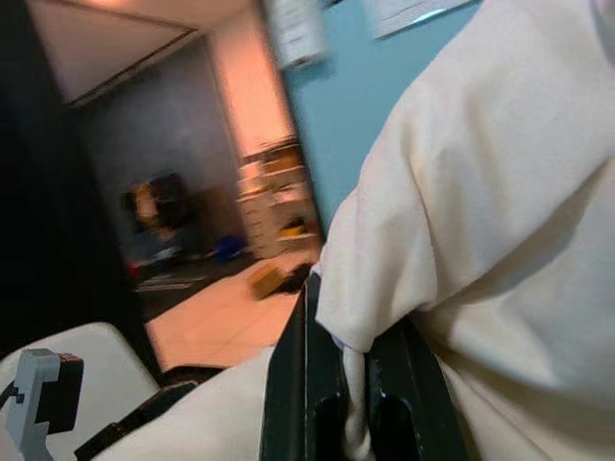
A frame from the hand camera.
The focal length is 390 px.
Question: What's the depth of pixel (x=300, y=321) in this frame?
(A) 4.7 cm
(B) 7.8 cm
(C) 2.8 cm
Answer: B

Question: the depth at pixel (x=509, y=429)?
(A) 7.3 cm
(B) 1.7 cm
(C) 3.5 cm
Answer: A

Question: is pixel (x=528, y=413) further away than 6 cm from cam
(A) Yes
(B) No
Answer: A

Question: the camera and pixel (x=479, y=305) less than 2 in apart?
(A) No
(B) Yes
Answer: A

